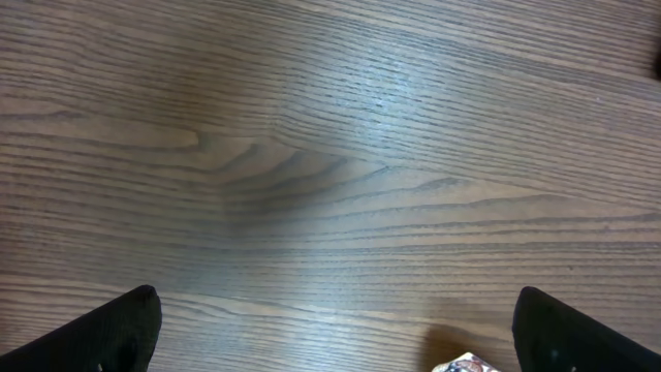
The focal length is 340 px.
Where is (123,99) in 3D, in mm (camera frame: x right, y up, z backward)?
(-135, 57, -216)

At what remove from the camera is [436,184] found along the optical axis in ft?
0.83

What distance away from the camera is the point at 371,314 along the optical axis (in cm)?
27.6

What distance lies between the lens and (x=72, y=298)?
247mm

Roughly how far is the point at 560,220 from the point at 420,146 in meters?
0.14

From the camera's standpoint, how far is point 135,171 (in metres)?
0.23

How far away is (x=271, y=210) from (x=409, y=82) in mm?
133

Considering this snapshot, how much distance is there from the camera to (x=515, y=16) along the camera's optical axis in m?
0.23

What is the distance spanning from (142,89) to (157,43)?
0.03 m

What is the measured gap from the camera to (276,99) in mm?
225

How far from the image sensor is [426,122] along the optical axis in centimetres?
23.9

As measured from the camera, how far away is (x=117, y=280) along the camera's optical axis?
0.809 ft

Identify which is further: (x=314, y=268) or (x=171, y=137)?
(x=314, y=268)

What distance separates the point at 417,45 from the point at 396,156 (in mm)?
76

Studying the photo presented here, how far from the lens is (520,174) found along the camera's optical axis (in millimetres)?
257

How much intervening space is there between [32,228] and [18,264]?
30 millimetres

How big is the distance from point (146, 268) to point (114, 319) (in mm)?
200

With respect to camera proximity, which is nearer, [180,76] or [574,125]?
[180,76]

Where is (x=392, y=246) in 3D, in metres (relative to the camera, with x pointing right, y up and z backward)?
(0.047, -0.046, -0.262)

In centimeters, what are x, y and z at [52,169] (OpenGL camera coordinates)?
(-18.8, 1.1, -22.2)
